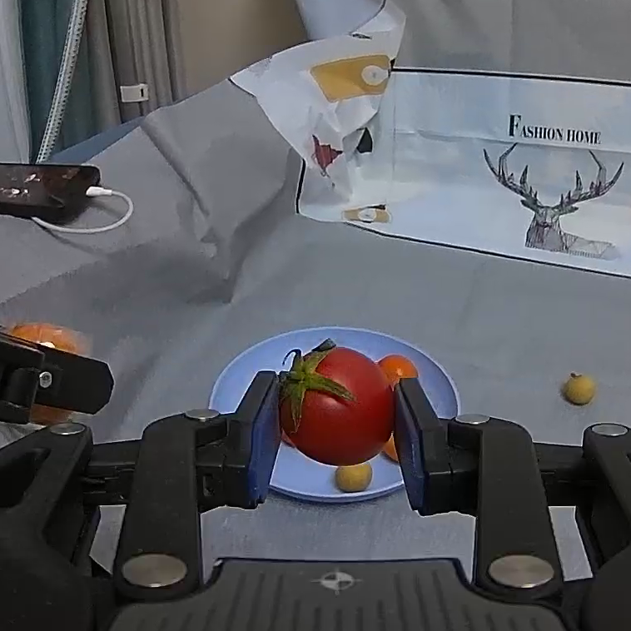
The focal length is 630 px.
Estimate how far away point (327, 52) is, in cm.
80.4
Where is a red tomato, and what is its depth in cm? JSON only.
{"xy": [337, 404], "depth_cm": 12.4}
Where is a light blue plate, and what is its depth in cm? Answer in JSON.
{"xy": [295, 476], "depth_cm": 43.3}
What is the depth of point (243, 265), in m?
0.674
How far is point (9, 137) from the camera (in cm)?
116.3
